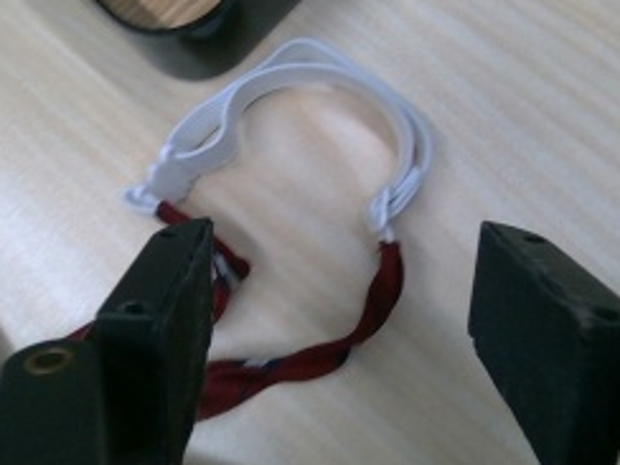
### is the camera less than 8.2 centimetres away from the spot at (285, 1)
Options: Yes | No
No

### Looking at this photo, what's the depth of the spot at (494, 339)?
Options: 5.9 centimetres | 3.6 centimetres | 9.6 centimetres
9.6 centimetres

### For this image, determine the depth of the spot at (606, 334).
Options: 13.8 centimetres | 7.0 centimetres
7.0 centimetres

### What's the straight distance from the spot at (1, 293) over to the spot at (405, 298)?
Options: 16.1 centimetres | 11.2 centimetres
11.2 centimetres

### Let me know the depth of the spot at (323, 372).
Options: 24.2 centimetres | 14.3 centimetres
14.3 centimetres

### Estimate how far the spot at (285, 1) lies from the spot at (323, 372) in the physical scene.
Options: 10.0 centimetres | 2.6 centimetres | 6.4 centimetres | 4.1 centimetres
10.0 centimetres

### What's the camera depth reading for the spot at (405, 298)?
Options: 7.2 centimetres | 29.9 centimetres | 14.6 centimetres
14.6 centimetres

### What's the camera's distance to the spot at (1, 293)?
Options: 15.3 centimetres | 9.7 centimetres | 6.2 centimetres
15.3 centimetres

